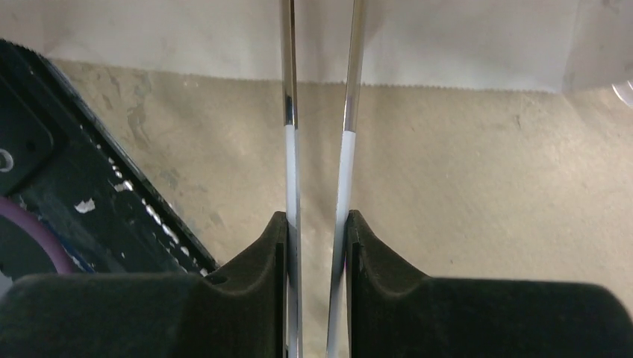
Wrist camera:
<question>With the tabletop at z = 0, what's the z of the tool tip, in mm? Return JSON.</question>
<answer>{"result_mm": 34}</answer>
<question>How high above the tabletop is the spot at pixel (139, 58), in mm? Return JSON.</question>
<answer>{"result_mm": 0}</answer>
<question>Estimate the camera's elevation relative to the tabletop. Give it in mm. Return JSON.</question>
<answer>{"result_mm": 176}</answer>
